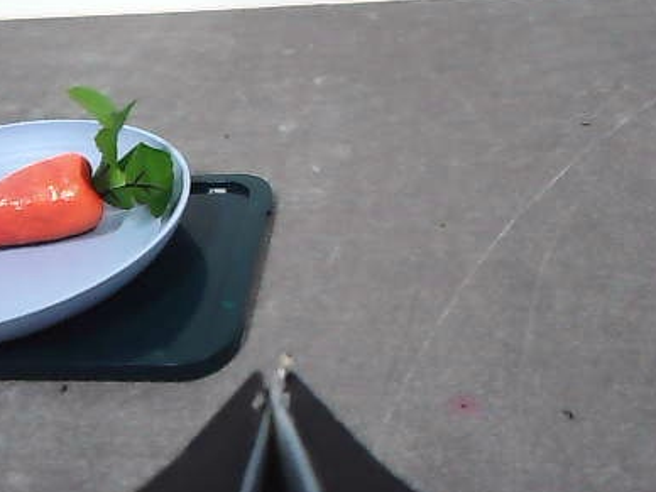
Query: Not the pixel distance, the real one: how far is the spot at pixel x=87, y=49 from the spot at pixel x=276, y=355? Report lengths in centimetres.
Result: 45.9cm or so.
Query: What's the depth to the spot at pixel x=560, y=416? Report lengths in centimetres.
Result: It's roughly 28.8cm from the lens.
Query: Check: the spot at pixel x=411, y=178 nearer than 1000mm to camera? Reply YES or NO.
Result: YES
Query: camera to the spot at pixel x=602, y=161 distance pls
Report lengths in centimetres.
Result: About 44.8cm.
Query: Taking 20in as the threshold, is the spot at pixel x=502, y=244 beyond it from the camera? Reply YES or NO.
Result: NO
